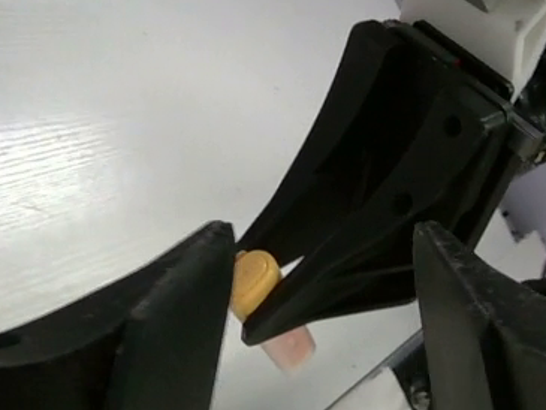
Operator: Could you estimate how far the pen at [255, 282] is from the camera (cm)?
Robot: 21.7 cm
Operator: Say how far the spot at pixel [515, 172] is from the pen at [255, 282]. (in cm)
Robot: 10.6 cm
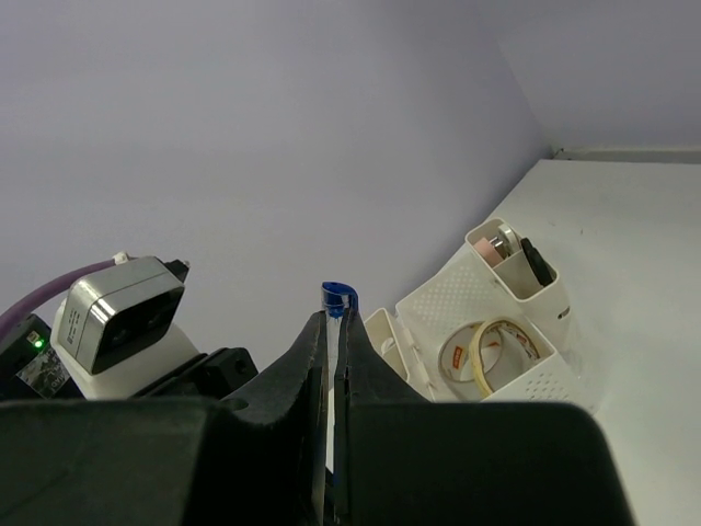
Operator: Could you estimate how far the whitish container at [438, 298] is from the camera (cm)?
Robot: 55.9 cm
Operator: Say how far the beige tape roll at [490, 353] is from the spot at pixel [578, 146]. (in cm)
Robot: 43.5 cm
